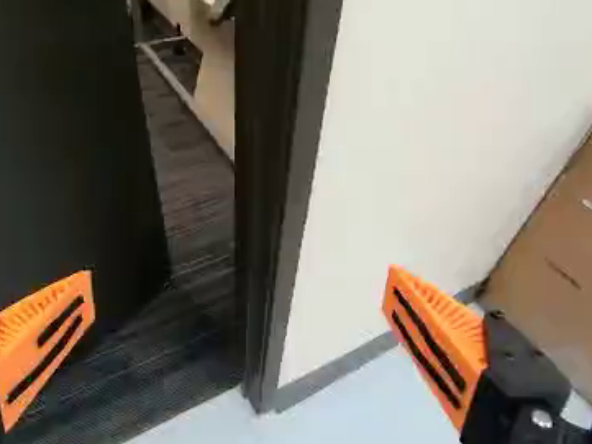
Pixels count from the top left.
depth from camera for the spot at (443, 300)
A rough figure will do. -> ~162 mm
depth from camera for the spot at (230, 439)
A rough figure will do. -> ~896 mm
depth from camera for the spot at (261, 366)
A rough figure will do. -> ~787 mm
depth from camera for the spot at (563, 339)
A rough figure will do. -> ~1055 mm
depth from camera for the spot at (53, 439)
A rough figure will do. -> ~838 mm
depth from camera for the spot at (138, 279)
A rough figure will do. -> ~1017 mm
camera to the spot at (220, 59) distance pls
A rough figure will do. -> ~1525 mm
